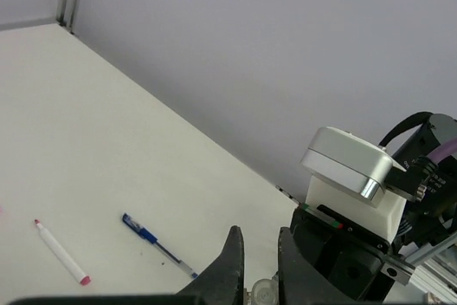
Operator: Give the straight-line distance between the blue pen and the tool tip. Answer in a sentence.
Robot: The blue pen is located 42.9 centimeters from the end effector's fingertips.
